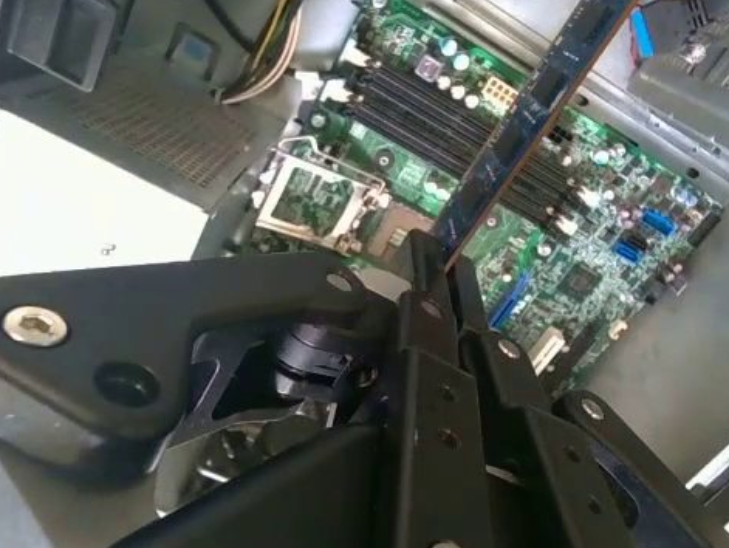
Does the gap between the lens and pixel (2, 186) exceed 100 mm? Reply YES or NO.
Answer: YES.
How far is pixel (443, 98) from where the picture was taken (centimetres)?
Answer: 33.5
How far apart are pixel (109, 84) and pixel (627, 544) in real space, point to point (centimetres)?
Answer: 28.3
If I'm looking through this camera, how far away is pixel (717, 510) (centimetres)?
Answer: 25.7
